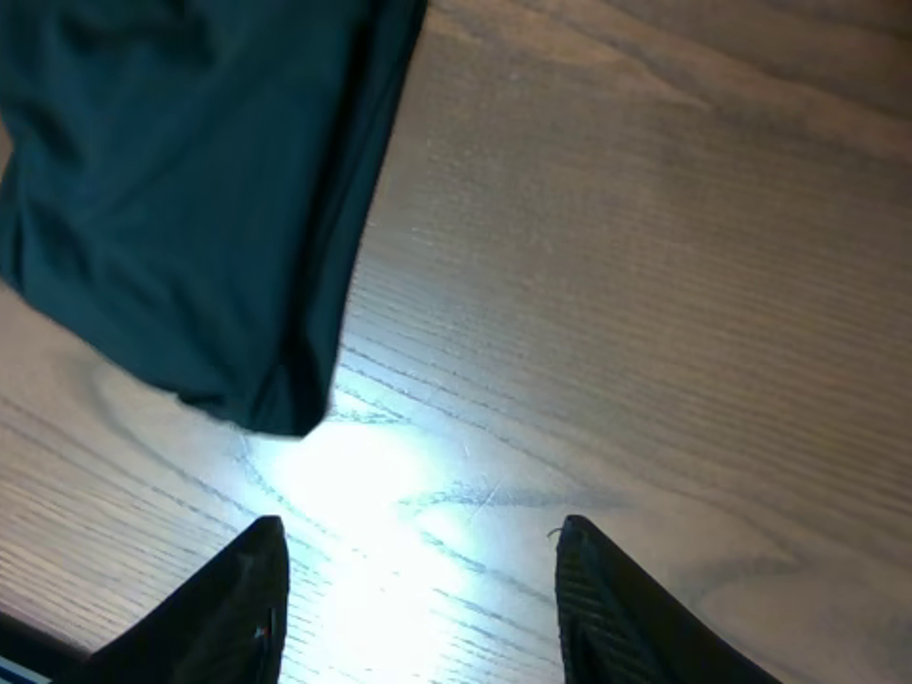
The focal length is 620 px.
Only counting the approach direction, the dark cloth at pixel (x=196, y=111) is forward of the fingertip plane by 25.2 cm.
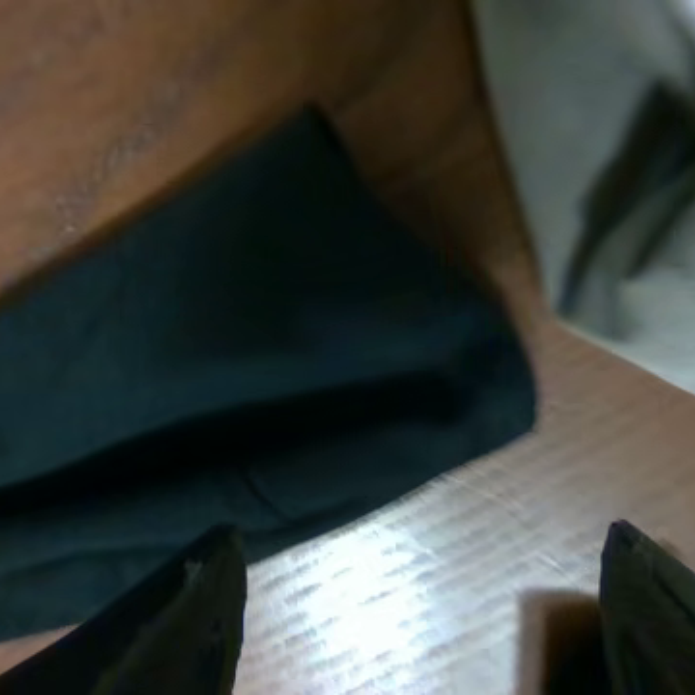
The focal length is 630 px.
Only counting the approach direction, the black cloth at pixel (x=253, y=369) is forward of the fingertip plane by 6.2 cm.
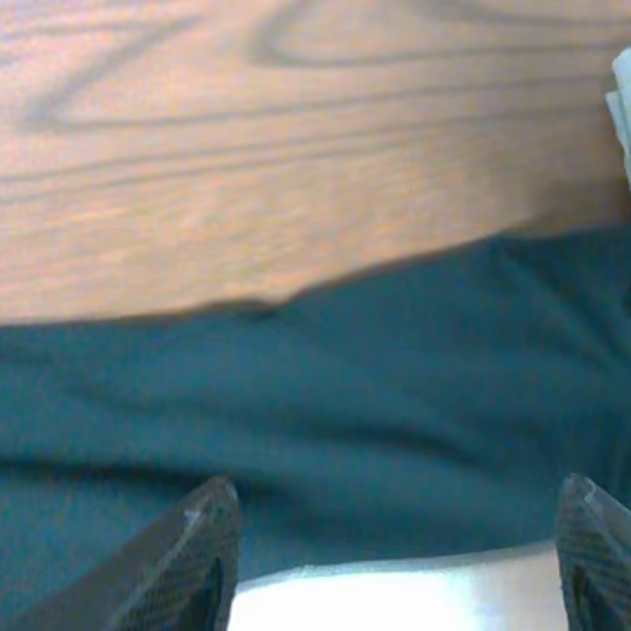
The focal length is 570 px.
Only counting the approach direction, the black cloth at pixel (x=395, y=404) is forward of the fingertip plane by 15.5 cm.
